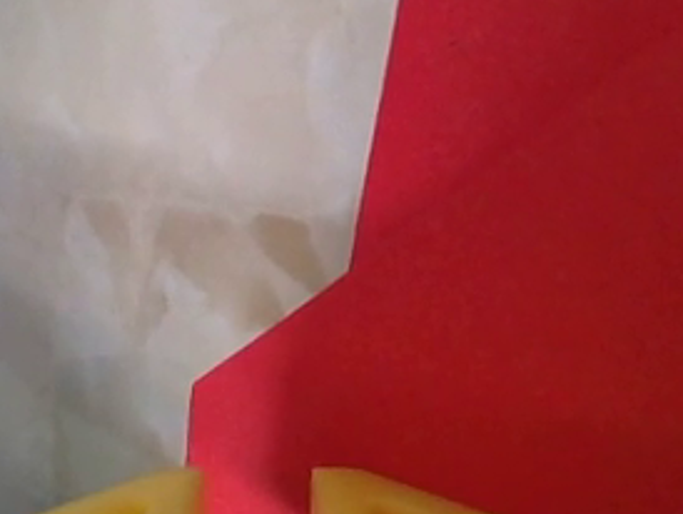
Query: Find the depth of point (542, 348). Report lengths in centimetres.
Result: Approximately 7.7 cm.
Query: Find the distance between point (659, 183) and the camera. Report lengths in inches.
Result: Approximately 2.8 in.
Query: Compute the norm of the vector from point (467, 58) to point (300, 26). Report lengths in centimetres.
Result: Approximately 3.1 cm.
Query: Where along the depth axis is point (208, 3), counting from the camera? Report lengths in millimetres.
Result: Approximately 119 mm.
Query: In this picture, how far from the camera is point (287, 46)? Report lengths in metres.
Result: Approximately 0.112 m.
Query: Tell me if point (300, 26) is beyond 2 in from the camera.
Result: Yes.
